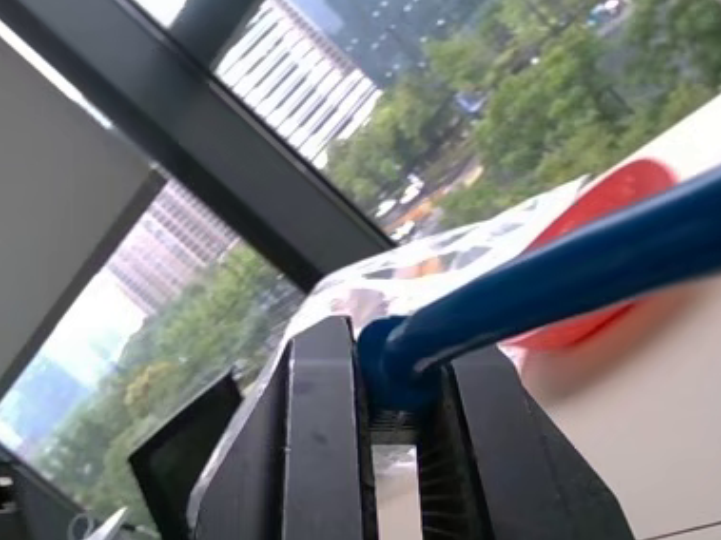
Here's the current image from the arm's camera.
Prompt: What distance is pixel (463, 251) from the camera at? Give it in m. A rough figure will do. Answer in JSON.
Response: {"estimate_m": 0.58}

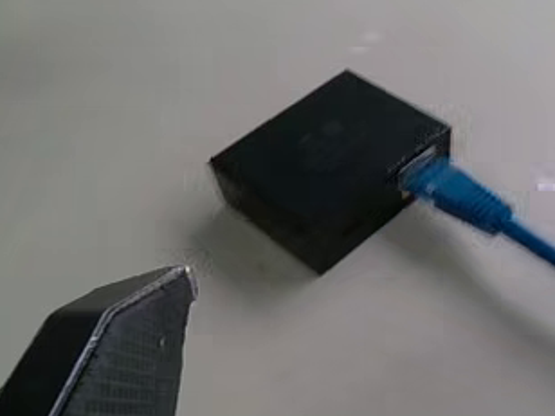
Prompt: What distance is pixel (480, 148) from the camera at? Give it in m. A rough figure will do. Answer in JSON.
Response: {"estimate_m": 0.22}

